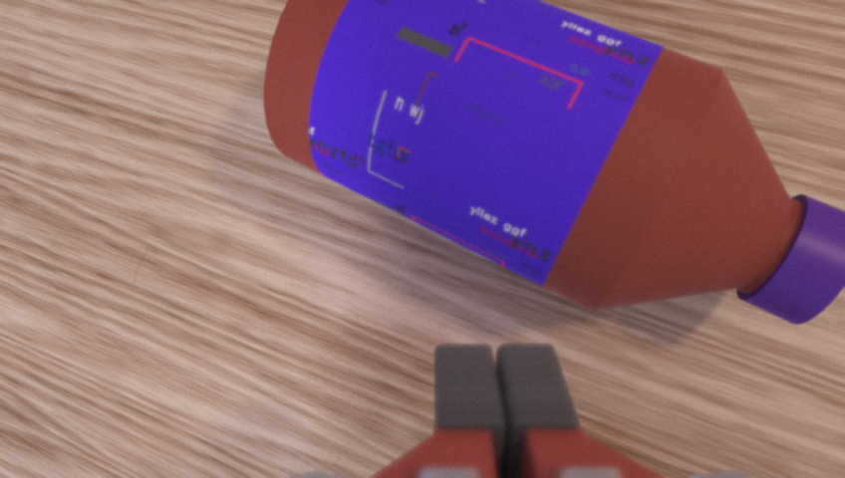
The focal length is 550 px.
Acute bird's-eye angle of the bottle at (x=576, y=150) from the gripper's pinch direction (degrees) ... 27°
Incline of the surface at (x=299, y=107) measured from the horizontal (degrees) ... 38°
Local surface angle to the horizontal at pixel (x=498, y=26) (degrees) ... 29°
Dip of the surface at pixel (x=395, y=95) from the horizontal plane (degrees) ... 15°
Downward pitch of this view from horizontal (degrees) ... 76°
